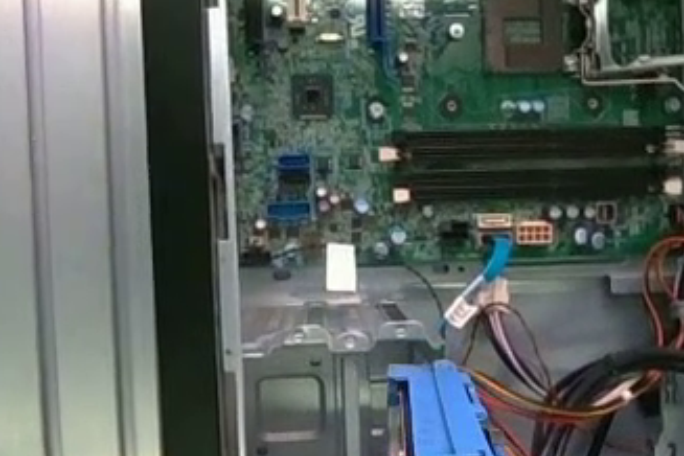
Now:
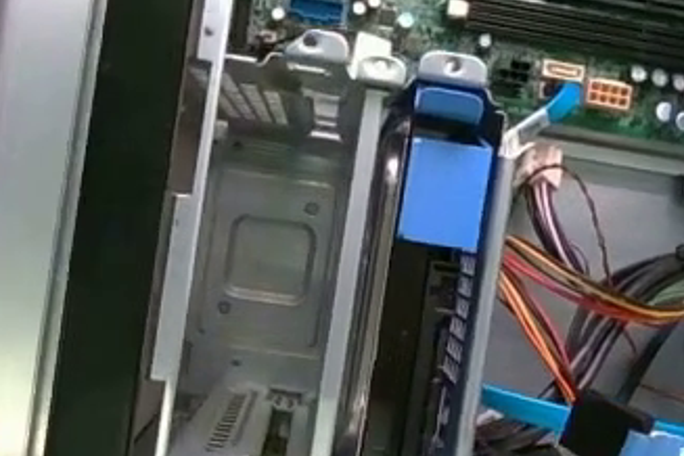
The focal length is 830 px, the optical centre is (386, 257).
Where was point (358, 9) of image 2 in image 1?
[323, 207]
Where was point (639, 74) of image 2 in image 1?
[555, 212]
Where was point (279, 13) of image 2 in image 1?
[261, 223]
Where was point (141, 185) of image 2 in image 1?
out of view
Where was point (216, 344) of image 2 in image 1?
out of view
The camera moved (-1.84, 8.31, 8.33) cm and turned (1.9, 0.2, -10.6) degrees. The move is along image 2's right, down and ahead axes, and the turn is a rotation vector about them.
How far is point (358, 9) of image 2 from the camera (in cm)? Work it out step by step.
Match in image 1: (323, 207)
Lens distortion: small
Corrected for the turn = (323, 207) rotated by (-1.9, -0.2, 10.6) degrees = (328, 223)
Disparity in y = 223 - 9 = 214 px
Pixels from centre = 223 - 257 = -34 px
Depth = (focal length * move down - pixels from centre * move ahead) / disparity = (830 * 8.31 - (-34) * 8.33) / 214 = (6897.3 - (-283.22)) / 214 = 7180.52 / 214 = 33.6 cm
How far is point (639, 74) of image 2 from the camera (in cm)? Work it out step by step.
Match in image 1: (555, 212)
Lens distortion: small
Corrected for the turn = (555, 212) rotated by (-1.9, -0.2, 10.6) degrees = (555, 271)
Disparity in y = 271 - 74 = 197 px
Pixels from centre = 271 - 257 = 14 px
Depth = (focal length * move down - pixels from centre * move ahead) / disparity = (830 * 8.31 - 14 * 8.33) / 197 = (6897.3 - 116.62) / 197 = 6780.68 / 197 = 34.4 cm
